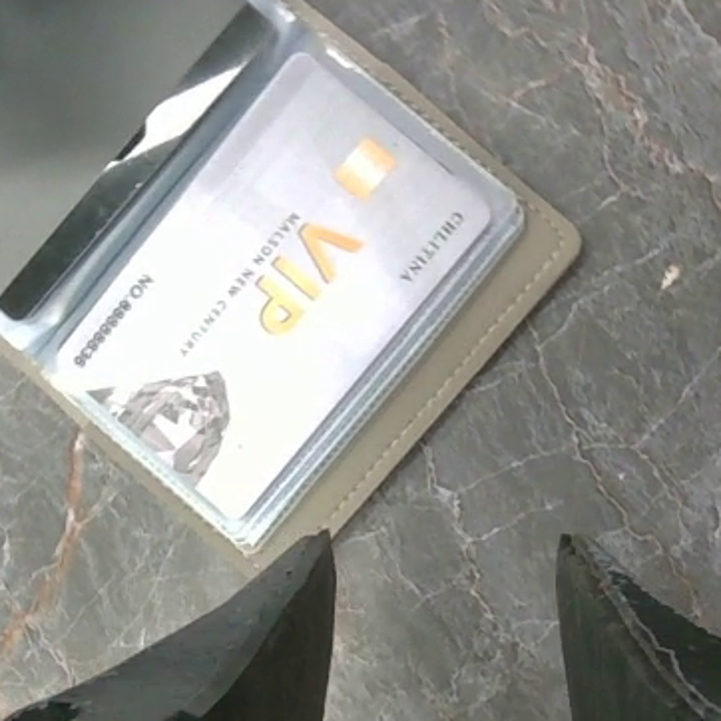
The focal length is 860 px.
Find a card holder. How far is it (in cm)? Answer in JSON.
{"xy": [214, 224], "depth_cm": 18.3}
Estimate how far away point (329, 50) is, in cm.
18.3
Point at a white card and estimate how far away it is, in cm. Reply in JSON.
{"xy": [319, 228], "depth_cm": 18.1}
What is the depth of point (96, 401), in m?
0.18
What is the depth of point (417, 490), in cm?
19.3
